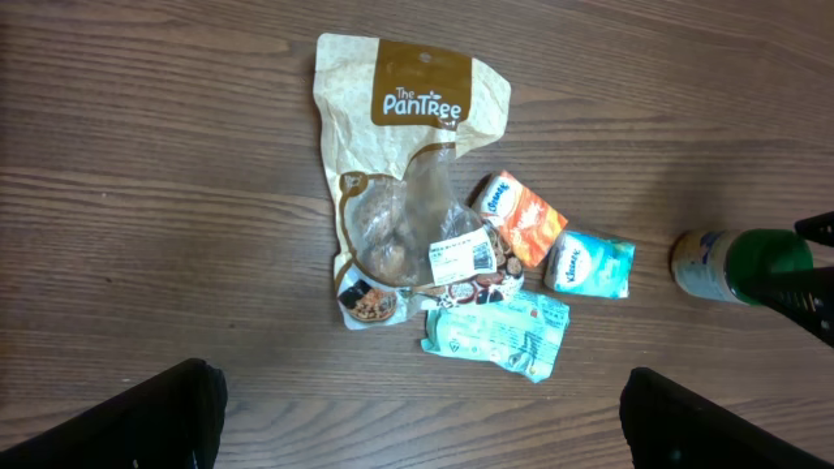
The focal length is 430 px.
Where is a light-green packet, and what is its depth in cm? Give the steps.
Location: (504, 332)
Endpoints: (439, 310), (559, 344)
Apparent span = sqrt((559 - 439)**2 + (344 - 310)**2) = 125 px
Real span ~ 10.3 cm
Depth = focal length * real span / apparent span = 430 * 10.3 / 125 = 35.4 cm
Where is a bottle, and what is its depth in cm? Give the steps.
Location: (719, 258)
Endpoints: (741, 231), (741, 302)
Apparent span = 302 - 231 = 71 px
Real span ~ 6.1 cm
Depth = focal length * real span / apparent span = 430 * 6.1 / 71 = 36.9 cm
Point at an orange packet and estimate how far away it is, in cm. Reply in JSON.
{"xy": [514, 209], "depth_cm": 34.7}
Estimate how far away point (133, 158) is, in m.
0.305
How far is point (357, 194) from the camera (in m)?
0.322
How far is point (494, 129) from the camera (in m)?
0.308
